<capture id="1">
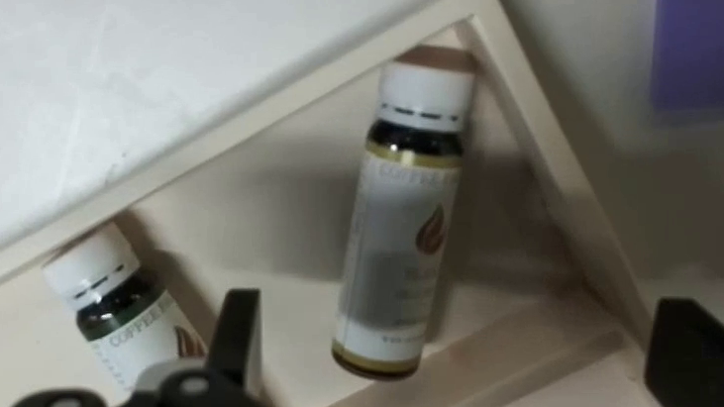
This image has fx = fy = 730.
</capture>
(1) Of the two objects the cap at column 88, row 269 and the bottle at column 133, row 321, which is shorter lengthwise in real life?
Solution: The cap
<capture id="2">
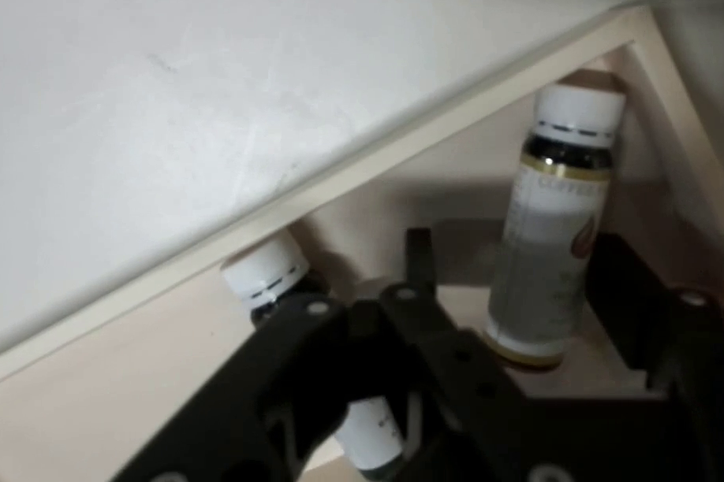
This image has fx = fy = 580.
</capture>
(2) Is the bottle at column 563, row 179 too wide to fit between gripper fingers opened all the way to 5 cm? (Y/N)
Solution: N
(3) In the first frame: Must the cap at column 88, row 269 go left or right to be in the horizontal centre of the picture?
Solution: Right
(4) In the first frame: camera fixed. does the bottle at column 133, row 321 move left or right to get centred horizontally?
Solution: Right
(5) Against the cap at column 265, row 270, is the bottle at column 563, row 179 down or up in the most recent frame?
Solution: Up
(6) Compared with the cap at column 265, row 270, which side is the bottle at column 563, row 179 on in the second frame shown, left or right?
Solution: Right
